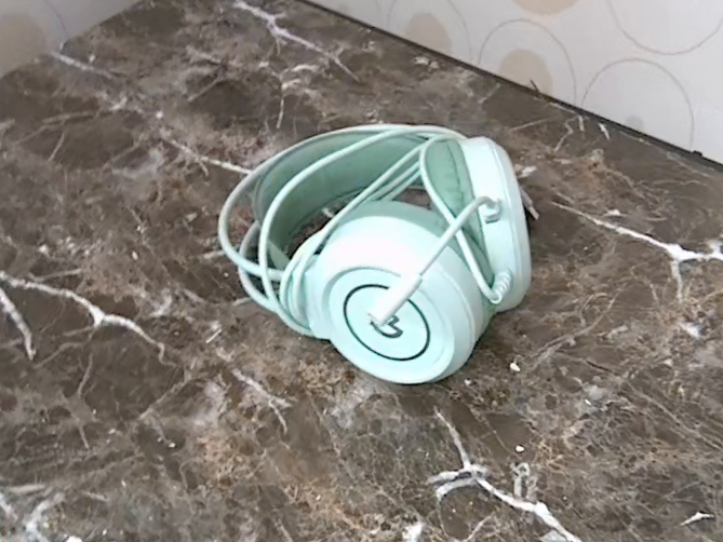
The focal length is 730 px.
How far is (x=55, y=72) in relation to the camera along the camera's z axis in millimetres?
748

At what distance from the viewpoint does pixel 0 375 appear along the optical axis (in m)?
0.492

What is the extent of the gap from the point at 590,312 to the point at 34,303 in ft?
1.235

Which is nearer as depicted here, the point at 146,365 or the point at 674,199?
the point at 146,365

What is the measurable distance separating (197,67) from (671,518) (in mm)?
561

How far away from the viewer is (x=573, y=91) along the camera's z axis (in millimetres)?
651

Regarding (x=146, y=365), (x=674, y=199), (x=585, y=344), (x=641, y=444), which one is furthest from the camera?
(x=674, y=199)

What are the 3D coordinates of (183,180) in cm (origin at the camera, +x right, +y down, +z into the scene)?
(-13.3, -6.0, 61.0)

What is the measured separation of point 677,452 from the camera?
0.380 metres

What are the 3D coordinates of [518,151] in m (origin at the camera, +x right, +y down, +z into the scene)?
(0.128, -0.085, 0.584)

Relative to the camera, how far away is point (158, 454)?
0.431 m

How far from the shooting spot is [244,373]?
18.33 inches

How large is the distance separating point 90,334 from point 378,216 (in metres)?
0.228

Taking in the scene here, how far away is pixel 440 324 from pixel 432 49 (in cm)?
42.1

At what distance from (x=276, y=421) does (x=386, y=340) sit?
0.273ft

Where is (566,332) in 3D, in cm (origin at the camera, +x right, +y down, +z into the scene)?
(13.3, 3.8, 45.1)

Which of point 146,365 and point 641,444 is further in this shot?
point 146,365

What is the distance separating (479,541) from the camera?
0.362 meters

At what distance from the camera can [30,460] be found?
17.39 inches

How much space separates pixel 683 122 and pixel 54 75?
561 mm

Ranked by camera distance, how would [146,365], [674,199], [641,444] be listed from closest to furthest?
[641,444], [146,365], [674,199]

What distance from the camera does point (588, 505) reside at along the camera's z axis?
366 mm
